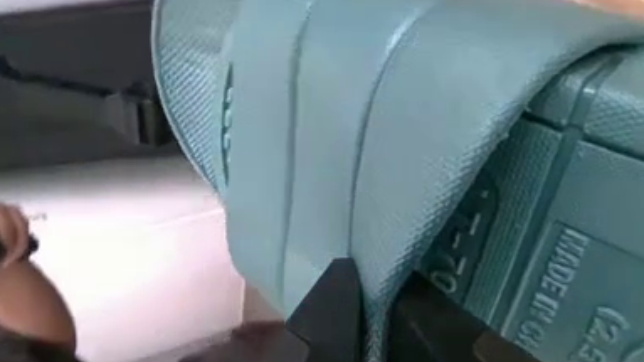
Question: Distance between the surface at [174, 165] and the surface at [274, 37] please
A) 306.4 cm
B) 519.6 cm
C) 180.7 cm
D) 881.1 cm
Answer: A

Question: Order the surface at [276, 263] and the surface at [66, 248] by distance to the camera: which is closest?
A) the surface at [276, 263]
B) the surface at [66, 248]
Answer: A

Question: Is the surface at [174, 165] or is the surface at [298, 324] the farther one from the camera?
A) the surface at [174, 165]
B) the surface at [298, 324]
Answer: A

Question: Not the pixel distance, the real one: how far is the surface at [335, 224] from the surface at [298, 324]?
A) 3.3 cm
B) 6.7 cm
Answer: A

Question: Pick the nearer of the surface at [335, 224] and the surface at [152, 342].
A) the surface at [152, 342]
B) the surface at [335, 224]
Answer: B

